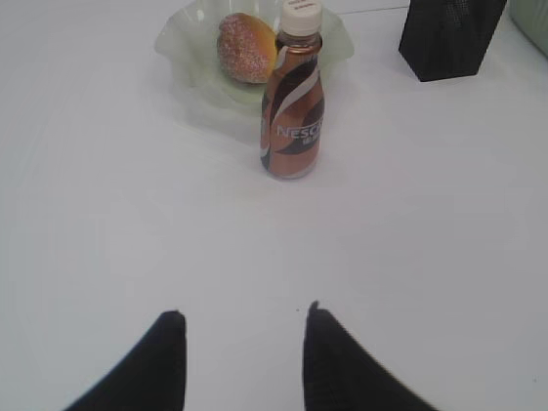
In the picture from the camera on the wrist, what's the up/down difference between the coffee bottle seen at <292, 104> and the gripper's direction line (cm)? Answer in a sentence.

Go 1.6 centimetres up.

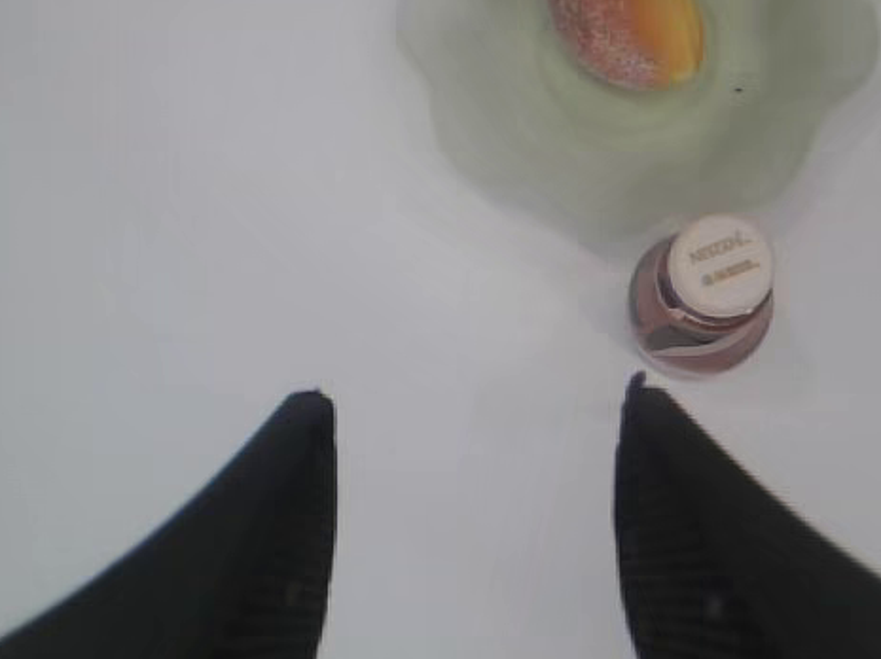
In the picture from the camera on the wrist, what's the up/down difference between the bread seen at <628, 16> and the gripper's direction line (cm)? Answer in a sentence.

Go 0.4 centimetres up.

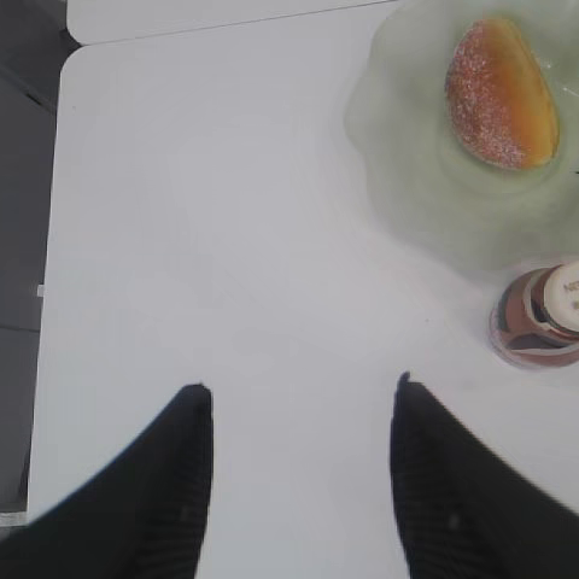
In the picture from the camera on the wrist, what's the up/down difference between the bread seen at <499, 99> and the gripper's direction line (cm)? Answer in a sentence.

Go 3.6 centimetres up.

